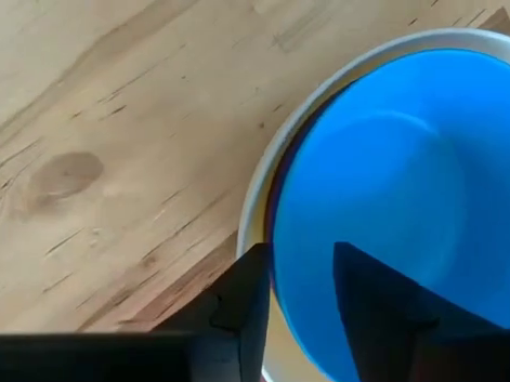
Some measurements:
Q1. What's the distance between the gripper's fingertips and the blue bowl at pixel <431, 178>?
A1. Approx. 85 mm.

